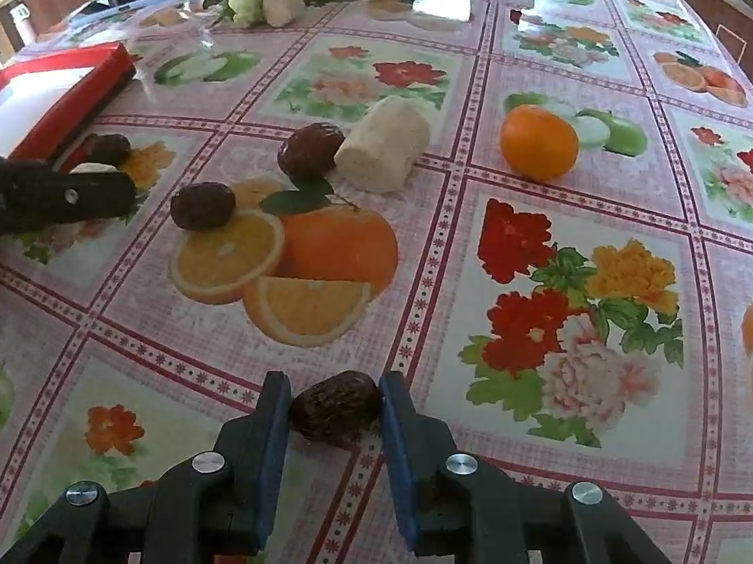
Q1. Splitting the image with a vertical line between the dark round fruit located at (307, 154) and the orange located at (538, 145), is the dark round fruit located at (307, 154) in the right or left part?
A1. left

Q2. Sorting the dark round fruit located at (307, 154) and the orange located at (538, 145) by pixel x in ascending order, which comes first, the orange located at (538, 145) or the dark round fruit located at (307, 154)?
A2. the dark round fruit

